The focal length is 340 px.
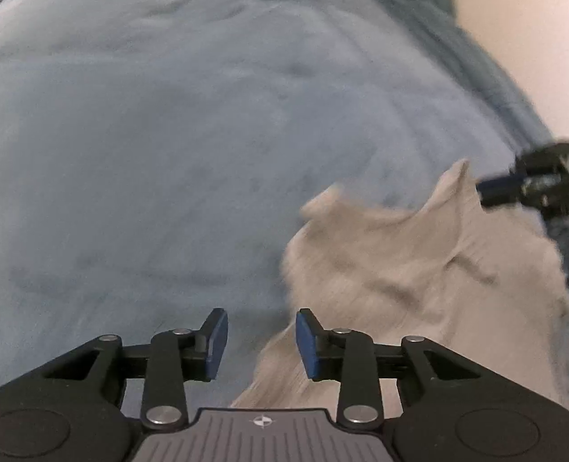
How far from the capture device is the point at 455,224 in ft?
1.258

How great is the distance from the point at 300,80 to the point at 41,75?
13.05 inches

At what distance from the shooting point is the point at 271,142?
34.2 cm

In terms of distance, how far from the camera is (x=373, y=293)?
0.289 metres

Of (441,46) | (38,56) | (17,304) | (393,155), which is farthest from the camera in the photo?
(441,46)

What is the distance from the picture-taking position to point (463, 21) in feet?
3.756

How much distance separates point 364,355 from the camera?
85 mm

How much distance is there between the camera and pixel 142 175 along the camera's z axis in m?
0.255

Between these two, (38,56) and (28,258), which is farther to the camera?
(38,56)

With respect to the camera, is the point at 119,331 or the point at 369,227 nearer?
the point at 119,331

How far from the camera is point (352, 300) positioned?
10.91 inches

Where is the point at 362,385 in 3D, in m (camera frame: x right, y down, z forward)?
(0.018, 0.035, 0.070)

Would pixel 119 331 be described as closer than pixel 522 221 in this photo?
Yes

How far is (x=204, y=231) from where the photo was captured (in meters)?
0.260

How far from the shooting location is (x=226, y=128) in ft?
1.077

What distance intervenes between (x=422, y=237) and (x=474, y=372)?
0.297 meters

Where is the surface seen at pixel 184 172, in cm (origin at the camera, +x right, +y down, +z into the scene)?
(-8.6, -5.1, 27.8)

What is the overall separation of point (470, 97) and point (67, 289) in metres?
1.151

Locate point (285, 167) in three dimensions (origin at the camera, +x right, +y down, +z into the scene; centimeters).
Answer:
(0.1, -6.4, 33.0)

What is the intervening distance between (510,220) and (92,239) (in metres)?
0.522

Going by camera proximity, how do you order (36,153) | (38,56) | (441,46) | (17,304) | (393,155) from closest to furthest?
(17,304), (36,153), (38,56), (393,155), (441,46)

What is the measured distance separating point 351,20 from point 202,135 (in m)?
0.528

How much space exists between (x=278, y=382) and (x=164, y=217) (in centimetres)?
15.1
